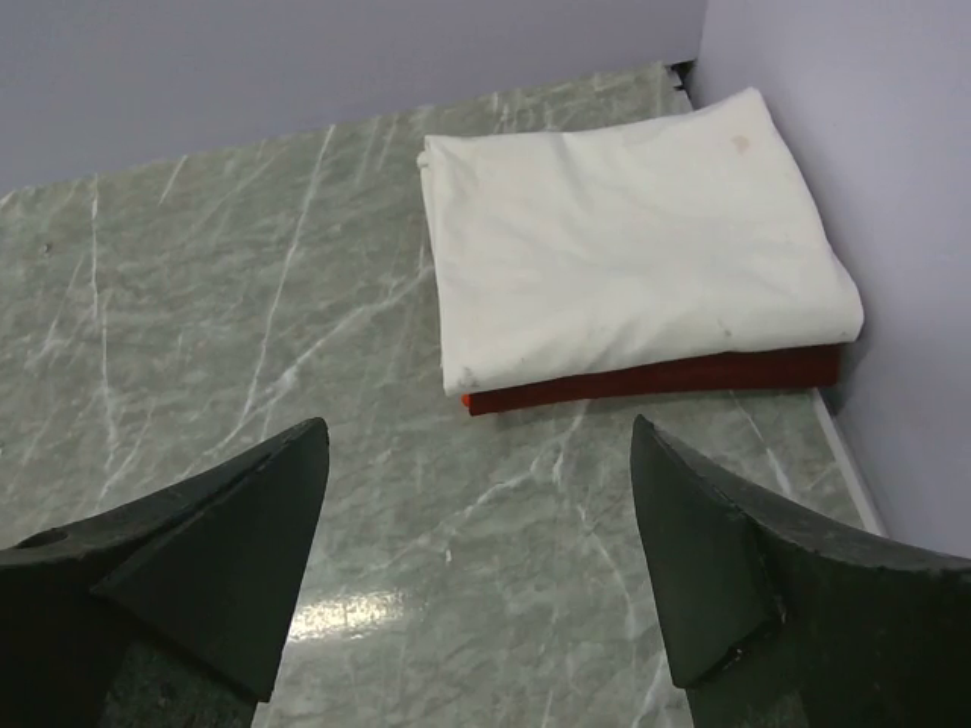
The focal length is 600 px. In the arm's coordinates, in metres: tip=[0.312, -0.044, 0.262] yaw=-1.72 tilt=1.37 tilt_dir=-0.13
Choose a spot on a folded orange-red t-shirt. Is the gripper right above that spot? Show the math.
Folded orange-red t-shirt: pixel (668, 378)
Spot straight below the gripper: (541, 581)
Gap right in the image ~ 0.088 m
Gap up in the image ~ 0.120 m
Image right, in the arm's axes = (cos(yaw), sin(yaw)) = (cos(-1.72), sin(-1.72)) = (-0.149, -0.989)
Image up, in the arm's axes = (-sin(yaw), cos(yaw)) = (0.989, -0.149)
Move = gap right * image right + gap up * image up = 0.088 * (-0.149, -0.989) + 0.120 * (0.989, -0.149) = (0.106, -0.105) m
Goal = tip + move = (0.312, -0.044) + (0.106, -0.105) = (0.418, -0.149) m
Length of the move = sqrt(0.106**2 + (-0.105)**2) = 0.149 m
Lined up (within 0.02 m)? 0.149 >= 0.02, so no
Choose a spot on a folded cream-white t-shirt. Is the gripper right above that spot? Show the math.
Folded cream-white t-shirt: pixel (630, 235)
Spot straight below the gripper: (541, 581)
Gap right in the image ~ 0.071 m
Gap up in the image ~ 0.214 m
Image right, in the arm's axes = (cos(yaw), sin(yaw)) = (cos(-1.72), sin(-1.72)) = (-0.149, -0.989)
Image up, in the arm's axes = (-sin(yaw), cos(yaw)) = (0.989, -0.149)
Move = gap right * image right + gap up * image up = 0.071 * (-0.149, -0.989) + 0.214 * (0.989, -0.149) = (0.201, -0.102) m
Goal = tip + move = (0.312, -0.044) + (0.201, -0.102) = (0.513, -0.146) m
Length of the move = sqrt(0.201**2 + (-0.102)**2) = 0.225 m
Lined up (within 0.02 m)? 0.225 >= 0.02, so no
